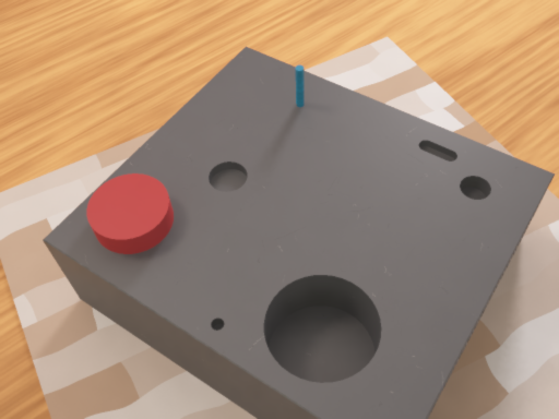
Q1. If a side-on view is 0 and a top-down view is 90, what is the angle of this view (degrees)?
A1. 54

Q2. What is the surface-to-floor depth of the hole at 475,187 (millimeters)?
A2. 8

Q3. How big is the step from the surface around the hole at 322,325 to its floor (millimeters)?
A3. 28

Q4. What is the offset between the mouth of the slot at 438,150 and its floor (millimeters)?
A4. 4

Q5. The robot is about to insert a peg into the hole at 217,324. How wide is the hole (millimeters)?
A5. 5

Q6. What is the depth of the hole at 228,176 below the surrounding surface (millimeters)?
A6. 5

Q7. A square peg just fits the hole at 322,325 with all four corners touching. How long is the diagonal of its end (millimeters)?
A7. 46

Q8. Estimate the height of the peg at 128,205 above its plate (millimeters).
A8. 11

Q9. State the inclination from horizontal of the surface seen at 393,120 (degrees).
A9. 0

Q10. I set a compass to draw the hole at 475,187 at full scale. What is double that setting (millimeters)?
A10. 14

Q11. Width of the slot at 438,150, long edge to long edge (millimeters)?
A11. 7

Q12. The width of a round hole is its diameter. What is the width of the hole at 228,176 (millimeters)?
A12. 18

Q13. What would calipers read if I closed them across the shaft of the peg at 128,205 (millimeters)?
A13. 36

